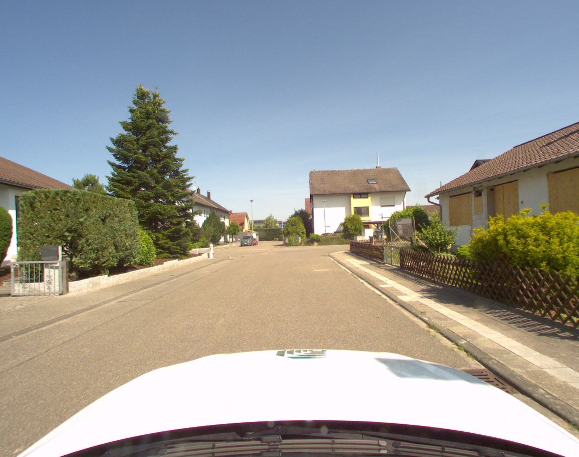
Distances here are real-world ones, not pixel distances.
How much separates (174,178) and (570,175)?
18.7m

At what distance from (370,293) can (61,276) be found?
27.6 ft

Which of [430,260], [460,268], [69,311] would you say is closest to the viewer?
[69,311]

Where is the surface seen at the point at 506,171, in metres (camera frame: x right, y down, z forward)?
(8.08, -2.08, 11.29)

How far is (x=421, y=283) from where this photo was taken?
26.9ft

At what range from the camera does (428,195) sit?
18.0 m

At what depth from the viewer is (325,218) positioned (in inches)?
1691

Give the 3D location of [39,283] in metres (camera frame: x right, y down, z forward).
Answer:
(-6.93, 1.51, 8.77)

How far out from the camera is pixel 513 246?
5.48 m

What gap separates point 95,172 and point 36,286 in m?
17.0

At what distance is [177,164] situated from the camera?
19.3 metres

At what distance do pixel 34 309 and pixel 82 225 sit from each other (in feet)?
10.9

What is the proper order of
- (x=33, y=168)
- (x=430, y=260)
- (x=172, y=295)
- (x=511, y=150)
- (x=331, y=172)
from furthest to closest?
(x=331, y=172) → (x=33, y=168) → (x=511, y=150) → (x=430, y=260) → (x=172, y=295)

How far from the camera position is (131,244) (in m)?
11.9

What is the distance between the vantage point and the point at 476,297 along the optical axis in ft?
20.8

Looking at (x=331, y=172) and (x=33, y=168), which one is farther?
(x=331, y=172)

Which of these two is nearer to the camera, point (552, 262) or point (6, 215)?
point (552, 262)

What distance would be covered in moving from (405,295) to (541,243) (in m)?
2.75

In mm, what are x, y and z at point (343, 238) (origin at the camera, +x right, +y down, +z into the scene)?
(6312, 1120, 35750)

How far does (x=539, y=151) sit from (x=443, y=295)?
961 cm

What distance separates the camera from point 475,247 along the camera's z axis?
6816 mm

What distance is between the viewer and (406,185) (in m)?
42.2

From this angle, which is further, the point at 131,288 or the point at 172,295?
the point at 131,288
